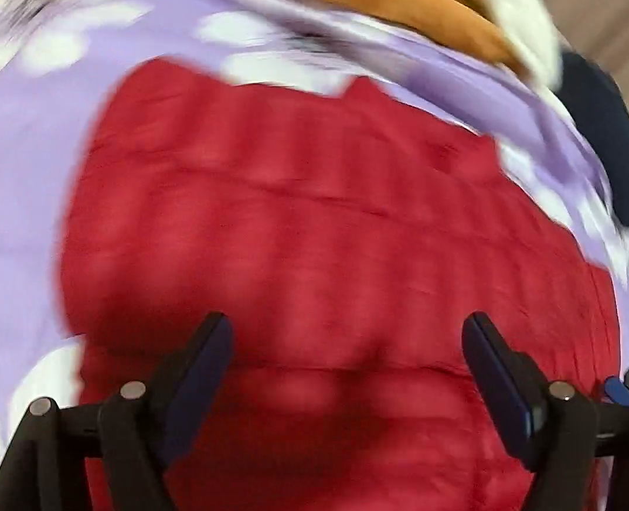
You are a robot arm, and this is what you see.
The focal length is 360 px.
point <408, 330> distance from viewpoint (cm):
18.3
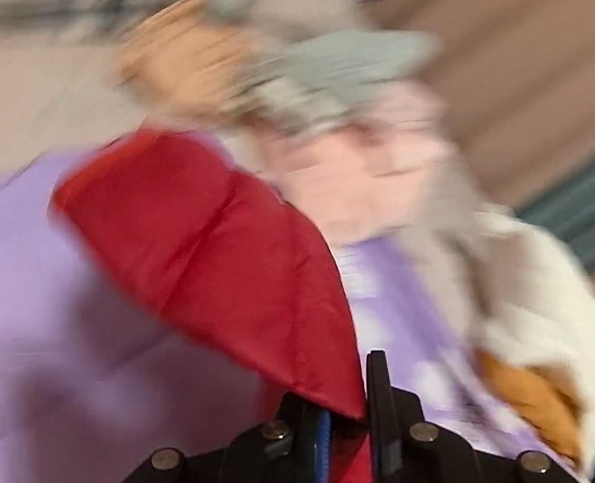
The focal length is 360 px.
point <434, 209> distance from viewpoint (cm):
58.9
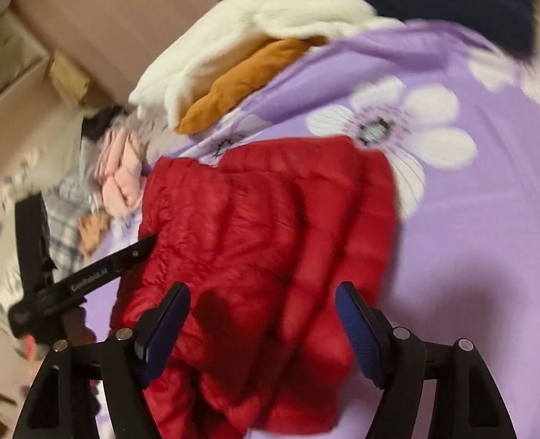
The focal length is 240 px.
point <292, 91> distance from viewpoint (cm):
30.6
